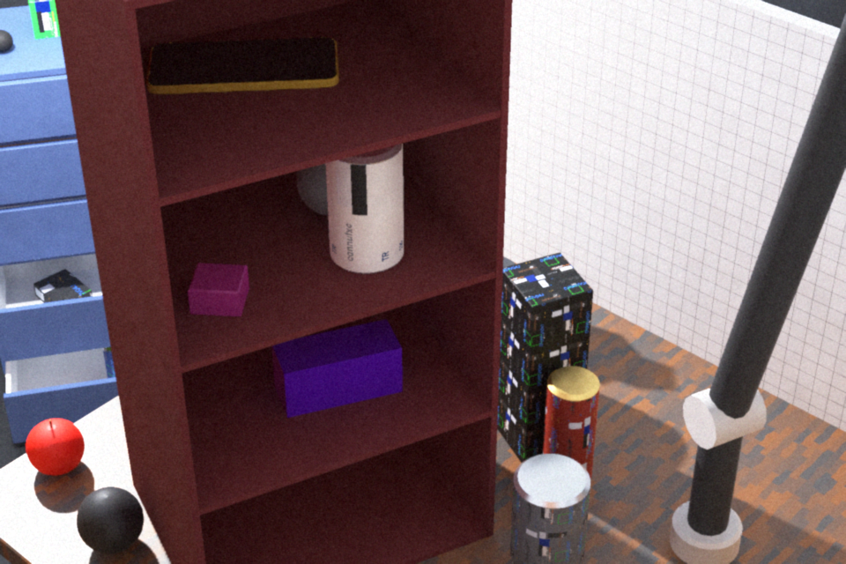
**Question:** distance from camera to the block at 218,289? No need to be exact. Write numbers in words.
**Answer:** one hundred twenty-nine centimetres

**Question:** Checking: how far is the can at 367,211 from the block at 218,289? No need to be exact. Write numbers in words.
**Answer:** fourteen centimetres

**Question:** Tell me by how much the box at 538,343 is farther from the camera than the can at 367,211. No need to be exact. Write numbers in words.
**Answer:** twenty-three centimetres

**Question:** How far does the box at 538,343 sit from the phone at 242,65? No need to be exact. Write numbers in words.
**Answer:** forty-four centimetres

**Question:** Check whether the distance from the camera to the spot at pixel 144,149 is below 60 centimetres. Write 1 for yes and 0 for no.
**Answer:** 0

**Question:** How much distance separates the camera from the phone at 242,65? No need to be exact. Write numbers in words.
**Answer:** one hundred thirty centimetres

